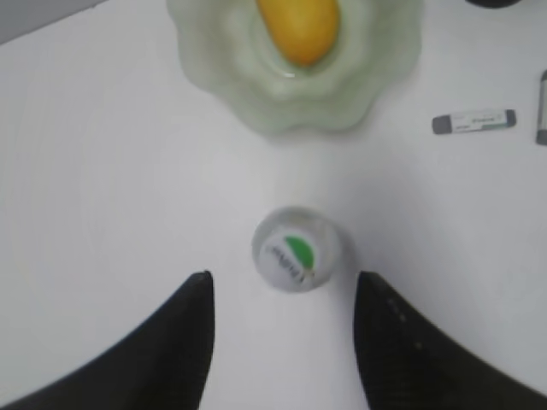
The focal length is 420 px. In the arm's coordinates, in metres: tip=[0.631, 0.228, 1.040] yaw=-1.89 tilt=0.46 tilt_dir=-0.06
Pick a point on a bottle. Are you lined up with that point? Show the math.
Bottle: pixel (297, 243)
Spot straight below the gripper: (301, 274)
Error right in the picture ≈ -0.003 m
Error up in the picture ≈ 0.015 m
Picture right, in the arm's axes = (cos(yaw), sin(yaw)) = (cos(-1.89), sin(-1.89)) = (-0.314, -0.949)
Picture up, in the arm's axes = (-sin(yaw), cos(yaw)) = (0.949, -0.314)
Move = error right × picture right + error up × picture up = -0.003 × (-0.314, -0.949) + 0.015 × (0.949, -0.314) = (0.015, -0.002) m
Target = tip + move = (0.631, 0.228) + (0.015, -0.002) = (0.646, 0.226) m
Distance to move = √(0.015² + (-0.002)²) = 0.015 m
Lined up (within 0.02 m)? 0.015 < 0.02, so yes
